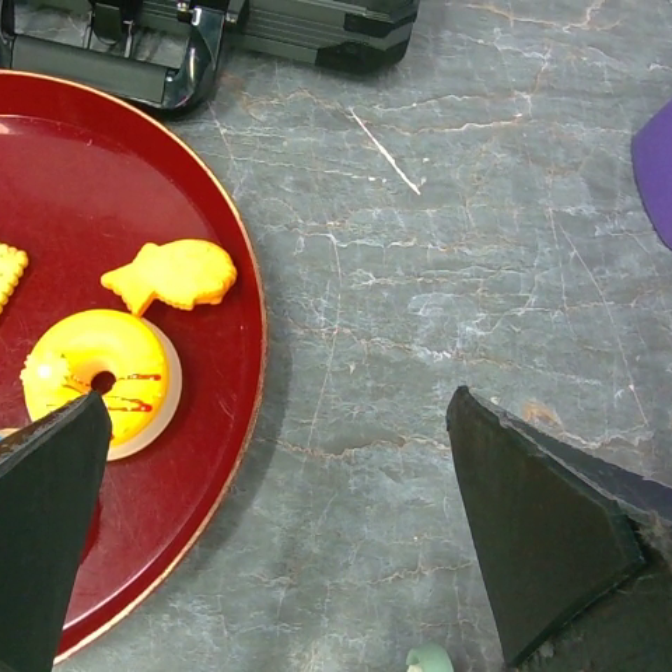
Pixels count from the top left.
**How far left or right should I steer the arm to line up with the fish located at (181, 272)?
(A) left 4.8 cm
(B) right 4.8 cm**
A

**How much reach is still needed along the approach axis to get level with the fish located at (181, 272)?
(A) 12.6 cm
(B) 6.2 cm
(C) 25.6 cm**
A

